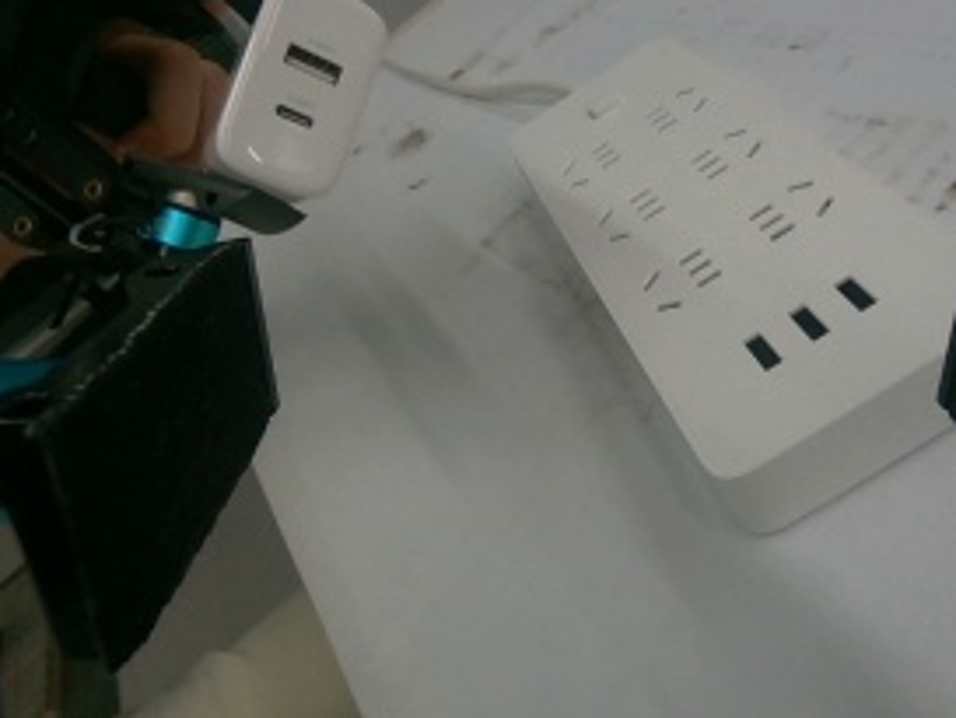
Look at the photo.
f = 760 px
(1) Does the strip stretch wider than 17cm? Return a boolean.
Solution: False
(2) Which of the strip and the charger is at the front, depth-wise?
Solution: The charger is closest.
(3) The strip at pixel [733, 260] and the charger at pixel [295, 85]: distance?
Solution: About 13.0cm.
